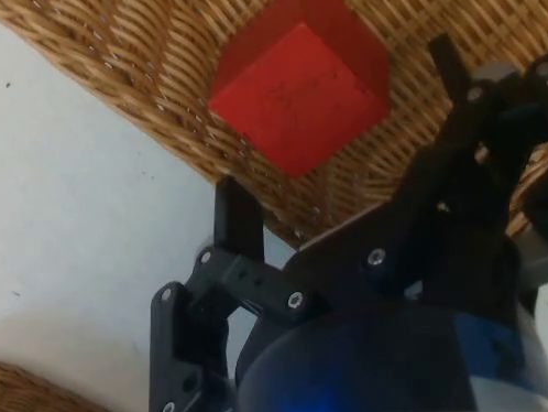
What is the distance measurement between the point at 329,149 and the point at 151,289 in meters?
0.179

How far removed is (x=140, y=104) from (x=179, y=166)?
3.78 inches

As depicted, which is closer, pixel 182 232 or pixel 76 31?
pixel 76 31

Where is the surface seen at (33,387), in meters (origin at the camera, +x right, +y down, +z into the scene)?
(-0.161, 0.121, 0.446)

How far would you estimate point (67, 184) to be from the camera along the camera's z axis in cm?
35.2

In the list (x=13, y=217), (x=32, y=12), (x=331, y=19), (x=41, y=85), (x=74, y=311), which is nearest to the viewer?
(x=32, y=12)

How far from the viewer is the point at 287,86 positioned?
25.2cm

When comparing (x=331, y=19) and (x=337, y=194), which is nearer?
(x=331, y=19)

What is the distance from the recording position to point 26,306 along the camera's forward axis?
410 mm

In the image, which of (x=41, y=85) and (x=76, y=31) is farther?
(x=41, y=85)

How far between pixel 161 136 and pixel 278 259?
14.9 cm

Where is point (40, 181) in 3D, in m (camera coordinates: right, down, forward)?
(-0.123, -0.013, 0.350)

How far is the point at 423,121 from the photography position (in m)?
0.315

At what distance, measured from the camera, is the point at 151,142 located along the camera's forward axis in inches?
13.25

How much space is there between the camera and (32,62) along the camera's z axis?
1.011ft

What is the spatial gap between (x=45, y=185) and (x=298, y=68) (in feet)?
0.562

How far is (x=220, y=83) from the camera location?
26.3 cm

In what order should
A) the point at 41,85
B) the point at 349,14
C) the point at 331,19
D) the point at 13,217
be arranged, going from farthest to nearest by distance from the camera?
1. the point at 13,217
2. the point at 41,85
3. the point at 349,14
4. the point at 331,19

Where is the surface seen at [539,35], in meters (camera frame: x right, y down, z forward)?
(0.115, -0.073, 0.296)

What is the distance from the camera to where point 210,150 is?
26.5 centimetres

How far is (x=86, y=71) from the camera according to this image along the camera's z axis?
0.245 meters

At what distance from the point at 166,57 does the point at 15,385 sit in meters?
0.271

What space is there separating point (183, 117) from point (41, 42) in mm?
58
